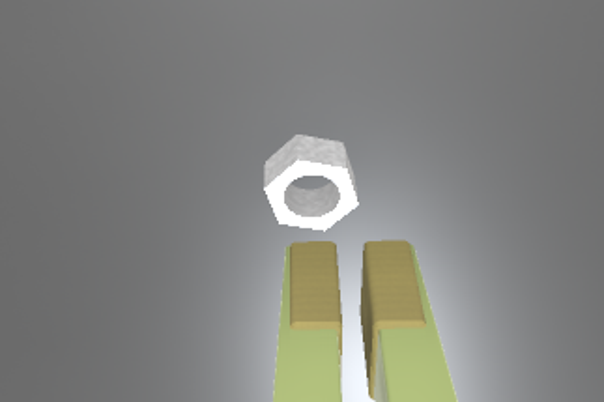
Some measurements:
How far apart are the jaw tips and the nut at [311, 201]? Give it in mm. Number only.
20
